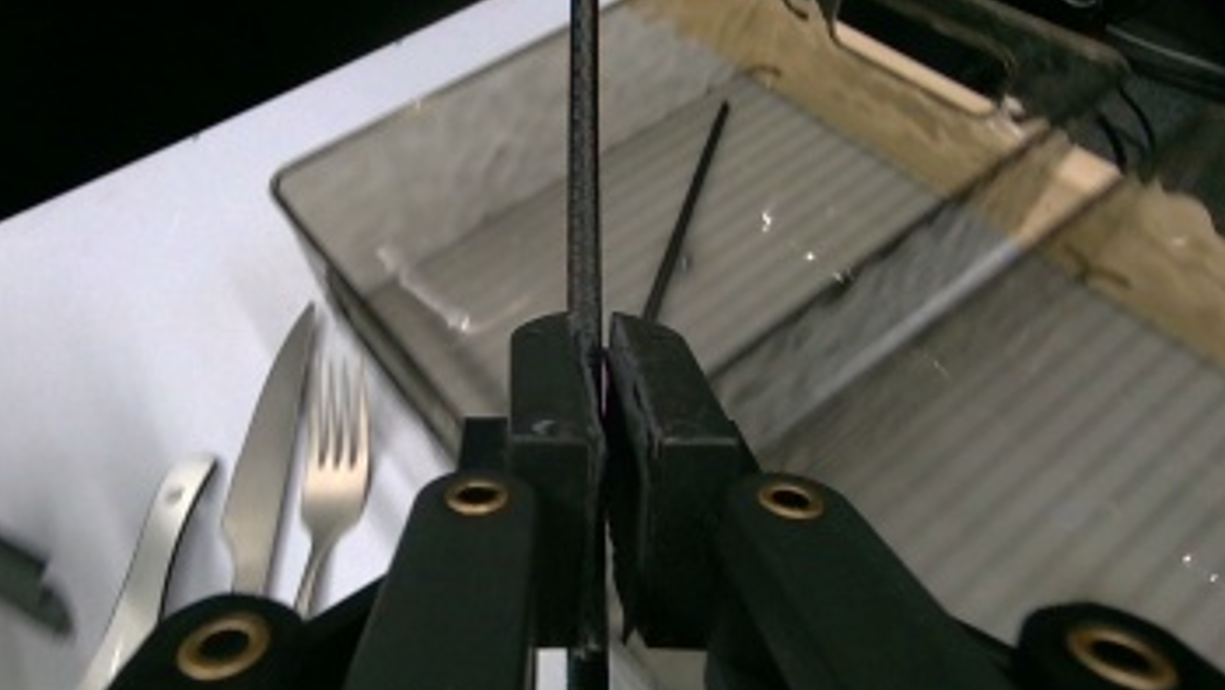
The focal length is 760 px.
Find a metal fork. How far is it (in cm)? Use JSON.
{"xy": [337, 474], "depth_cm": 27.3}
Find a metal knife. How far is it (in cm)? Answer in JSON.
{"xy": [260, 478], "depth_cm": 27.5}
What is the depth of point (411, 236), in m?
0.321
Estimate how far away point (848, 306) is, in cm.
23.0
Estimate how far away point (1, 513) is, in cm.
28.0
